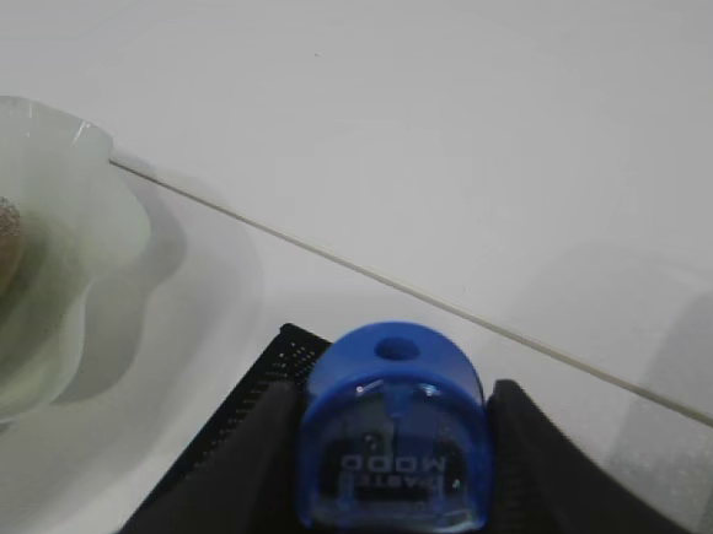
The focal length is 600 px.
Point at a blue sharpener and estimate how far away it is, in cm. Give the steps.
Position in the image: (393, 425)
Endpoints: (392, 532), (400, 321)
Size in pixels = √((400 - 392)² + (532 - 321)²) = 211 px
Real size ≈ 3.5 cm
Distance from the camera = focal length · real size / size in pixels = 600 · 3.5 / 211 = 10.0 cm
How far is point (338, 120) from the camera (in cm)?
39.8
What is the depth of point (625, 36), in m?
0.479
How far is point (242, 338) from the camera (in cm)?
28.9
